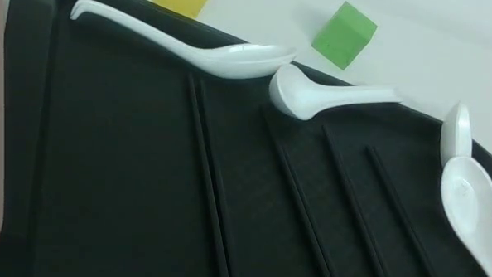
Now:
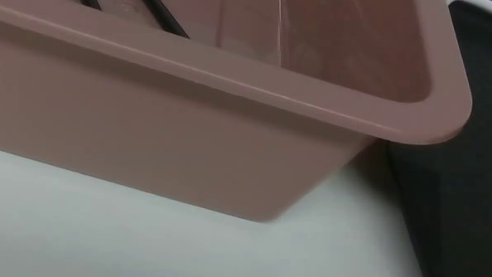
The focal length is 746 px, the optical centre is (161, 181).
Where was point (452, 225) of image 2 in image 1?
[45, 273]
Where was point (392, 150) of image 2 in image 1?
out of view
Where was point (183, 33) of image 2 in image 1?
out of view
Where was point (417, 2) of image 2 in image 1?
out of view
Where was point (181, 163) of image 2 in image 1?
out of view
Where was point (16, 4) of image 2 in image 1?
out of view
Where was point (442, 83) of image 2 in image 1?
out of view
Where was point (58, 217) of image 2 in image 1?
out of view
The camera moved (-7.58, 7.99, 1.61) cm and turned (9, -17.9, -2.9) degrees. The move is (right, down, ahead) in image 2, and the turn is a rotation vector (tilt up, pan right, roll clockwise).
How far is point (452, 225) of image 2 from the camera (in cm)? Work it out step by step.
In image 1: (45, 273)
Lens distortion: small
Without the rotation = (45, 273) rotated by (-9, 17.9, 2.9) degrees = (273, 396)
Shift in x = 273 − 452 = -179 px
Pixels from centre = 273 − 161 = 112 px
Depth = (focal length × move right − pixels from centre × move ahead) / shift = (746 × (-7.58) − 112 × 1.61) / (-179) = (-5654.68 − 180.32) / (-179) = -5835 / (-179) = 32.6 cm
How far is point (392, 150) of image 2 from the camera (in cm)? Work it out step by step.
In image 1: out of view, so can't triangulate
Depth by eye ≈ 33.8 cm
